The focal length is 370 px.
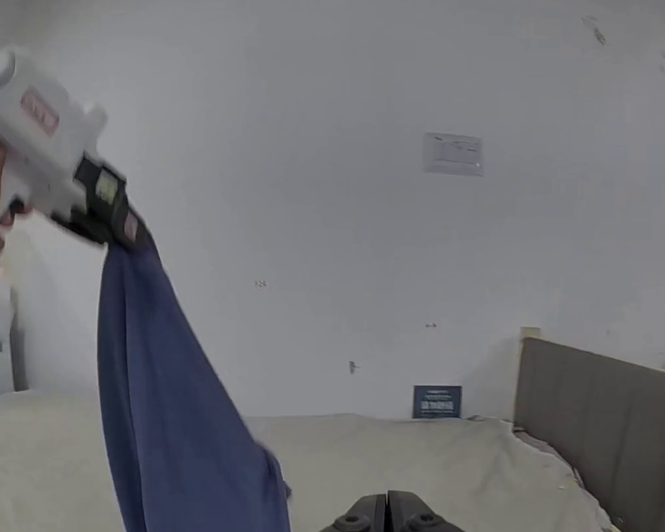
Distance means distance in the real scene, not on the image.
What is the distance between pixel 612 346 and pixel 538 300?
1.319 ft

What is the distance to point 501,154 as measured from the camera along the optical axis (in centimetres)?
129.3

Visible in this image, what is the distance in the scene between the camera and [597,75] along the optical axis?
1278 mm

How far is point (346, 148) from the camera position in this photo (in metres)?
1.35

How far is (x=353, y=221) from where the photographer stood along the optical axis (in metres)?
1.32

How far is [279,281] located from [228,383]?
0.42 m

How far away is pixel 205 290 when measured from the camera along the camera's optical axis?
1.36m

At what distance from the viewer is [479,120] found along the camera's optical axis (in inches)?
51.70

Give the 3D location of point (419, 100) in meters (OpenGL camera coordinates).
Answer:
(0.310, 0.649, -1.343)

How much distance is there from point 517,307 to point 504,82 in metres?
0.92

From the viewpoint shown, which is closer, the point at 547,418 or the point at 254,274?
the point at 547,418

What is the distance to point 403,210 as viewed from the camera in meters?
1.31

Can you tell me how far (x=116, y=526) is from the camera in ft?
1.63

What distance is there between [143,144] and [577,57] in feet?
6.24

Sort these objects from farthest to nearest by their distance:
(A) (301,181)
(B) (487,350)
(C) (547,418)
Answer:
(A) (301,181)
(B) (487,350)
(C) (547,418)

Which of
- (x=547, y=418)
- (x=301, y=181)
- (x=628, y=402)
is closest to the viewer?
(x=628, y=402)

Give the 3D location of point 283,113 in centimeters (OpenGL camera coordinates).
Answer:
(-20.0, 59.2, -139.2)

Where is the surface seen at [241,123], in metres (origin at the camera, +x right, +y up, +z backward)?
(-0.365, 0.562, -1.407)

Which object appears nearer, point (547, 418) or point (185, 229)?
point (547, 418)

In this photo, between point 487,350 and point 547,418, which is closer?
point 547,418

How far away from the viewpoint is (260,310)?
1.33m

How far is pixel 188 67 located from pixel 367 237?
1.11m

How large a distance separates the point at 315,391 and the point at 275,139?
0.94 meters
